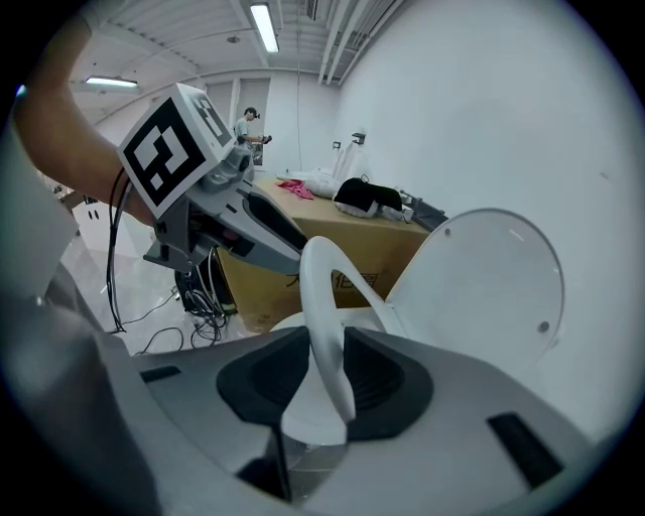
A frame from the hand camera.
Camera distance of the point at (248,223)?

around 12.2 cm

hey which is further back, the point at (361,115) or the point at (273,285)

the point at (361,115)

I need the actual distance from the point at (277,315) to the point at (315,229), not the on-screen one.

around 45.8 cm

